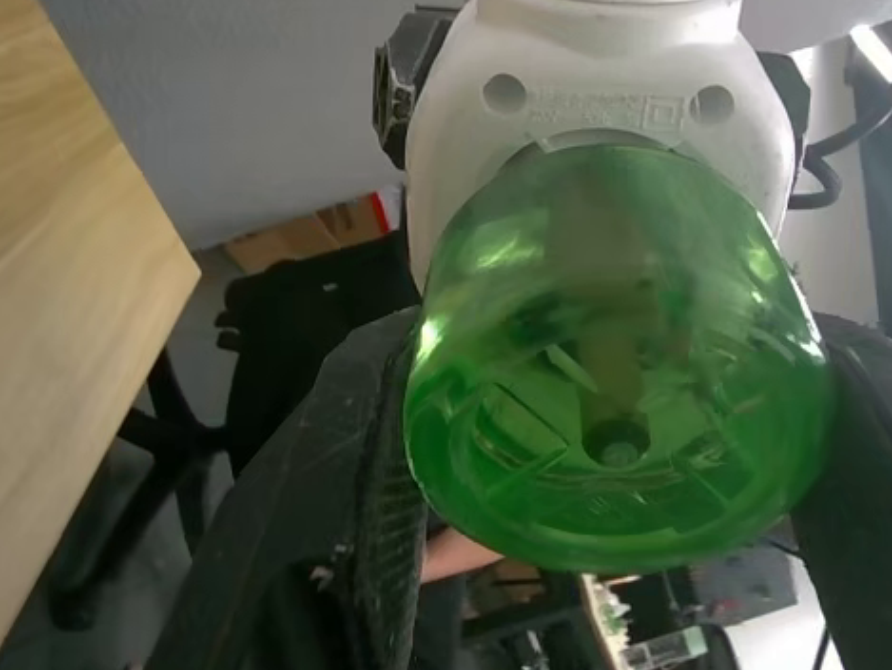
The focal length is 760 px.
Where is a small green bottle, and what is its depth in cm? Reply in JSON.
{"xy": [619, 394], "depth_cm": 7.0}
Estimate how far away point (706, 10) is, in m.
0.09
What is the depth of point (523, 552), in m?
0.08
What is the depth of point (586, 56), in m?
0.10
